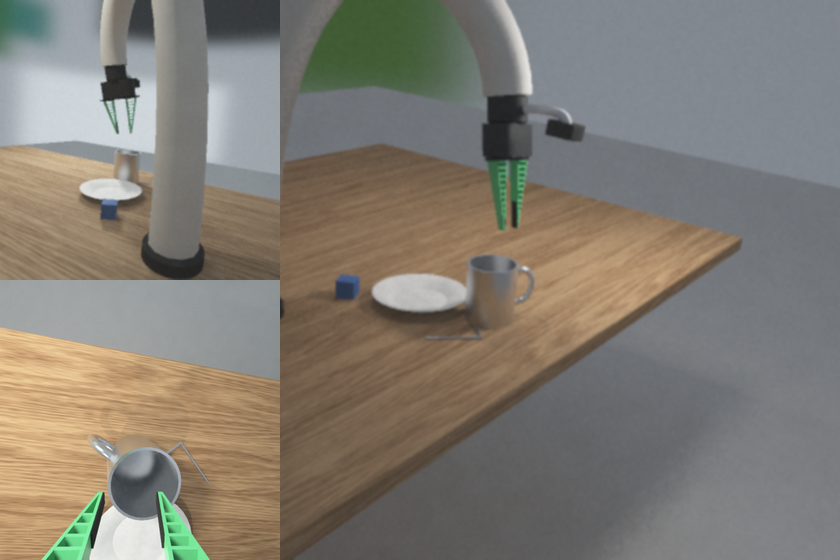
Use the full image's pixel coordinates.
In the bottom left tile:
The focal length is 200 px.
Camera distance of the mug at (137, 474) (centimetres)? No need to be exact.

29 cm

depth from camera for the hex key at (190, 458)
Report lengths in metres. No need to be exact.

0.31 m

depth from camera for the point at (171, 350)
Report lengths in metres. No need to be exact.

1.00 m

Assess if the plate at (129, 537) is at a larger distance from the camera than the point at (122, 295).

no

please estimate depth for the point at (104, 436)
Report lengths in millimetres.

287 mm

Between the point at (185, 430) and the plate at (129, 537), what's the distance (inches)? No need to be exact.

7 in

